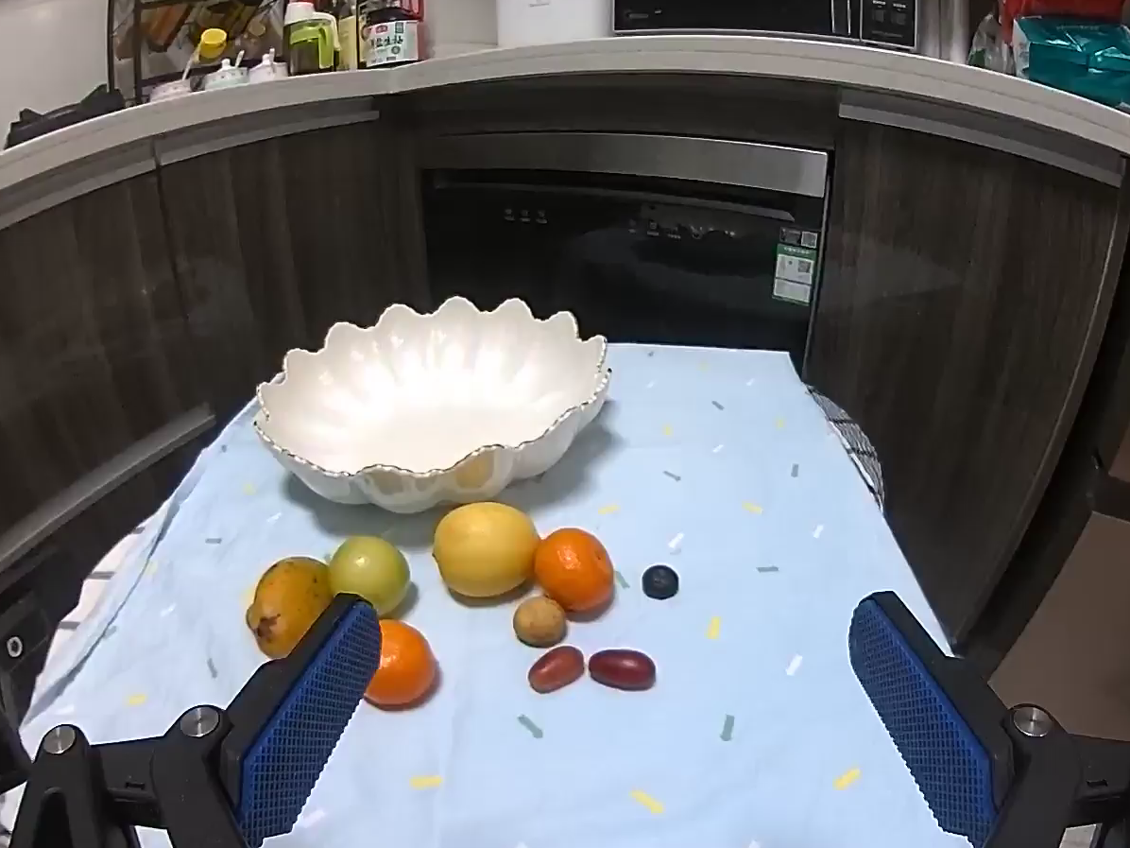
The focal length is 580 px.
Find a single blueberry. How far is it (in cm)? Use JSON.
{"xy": [660, 581], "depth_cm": 32.1}
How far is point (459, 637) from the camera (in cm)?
29.5
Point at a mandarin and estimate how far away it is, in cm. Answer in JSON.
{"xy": [401, 664], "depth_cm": 24.6}
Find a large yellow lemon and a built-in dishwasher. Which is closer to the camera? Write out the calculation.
Large yellow lemon: at (486, 548), depth ~ 30.1 cm
Built-in dishwasher: at (625, 250), depth ~ 68.9 cm
Comparison: 30.1 < 68.9
Closer to the camera: large yellow lemon
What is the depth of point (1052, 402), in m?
0.506
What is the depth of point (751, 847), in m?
0.191
